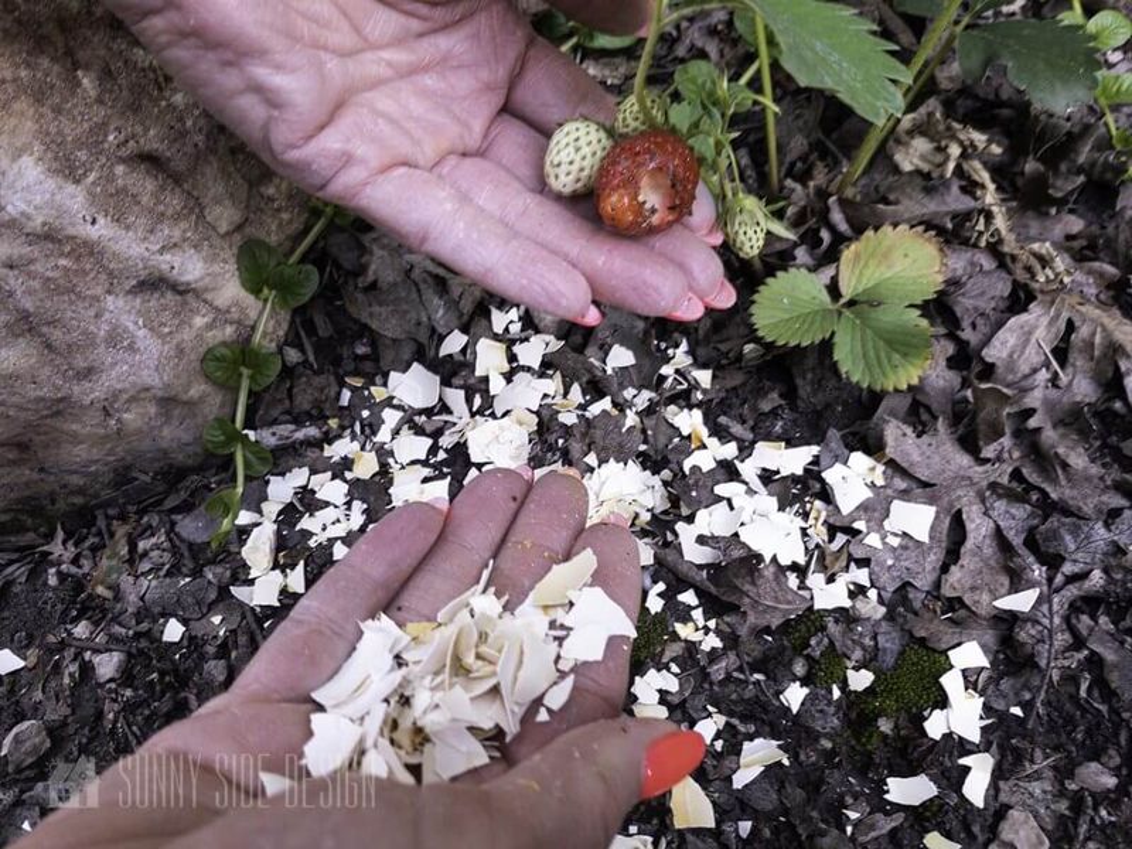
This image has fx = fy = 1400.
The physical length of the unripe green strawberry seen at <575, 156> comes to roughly 0.02 m.
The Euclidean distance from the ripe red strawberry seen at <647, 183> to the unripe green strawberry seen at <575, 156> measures 0.03 m.
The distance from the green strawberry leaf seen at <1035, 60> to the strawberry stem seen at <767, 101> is 0.07 m.
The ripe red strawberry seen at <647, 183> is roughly 0.03 m across.
